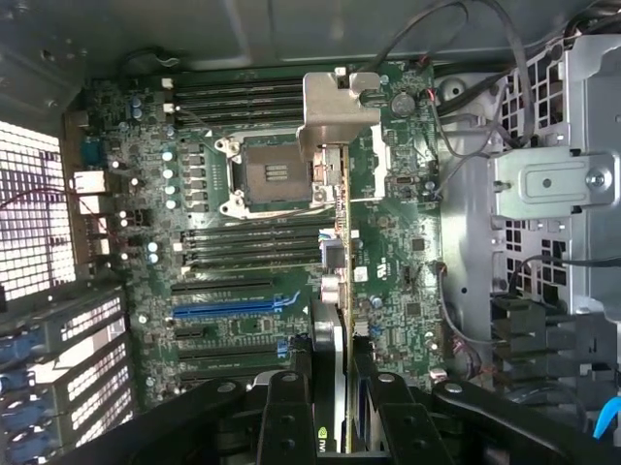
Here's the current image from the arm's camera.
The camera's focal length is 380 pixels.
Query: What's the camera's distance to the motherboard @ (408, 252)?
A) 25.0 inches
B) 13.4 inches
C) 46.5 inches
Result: B)
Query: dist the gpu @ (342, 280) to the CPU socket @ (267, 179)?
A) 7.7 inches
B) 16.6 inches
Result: A)
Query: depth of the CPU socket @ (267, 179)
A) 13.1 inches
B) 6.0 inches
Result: A)
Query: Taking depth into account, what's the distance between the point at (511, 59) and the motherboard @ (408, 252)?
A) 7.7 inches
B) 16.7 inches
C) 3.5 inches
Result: A)
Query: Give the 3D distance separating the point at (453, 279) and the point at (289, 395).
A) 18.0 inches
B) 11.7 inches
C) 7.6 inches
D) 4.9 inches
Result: B)
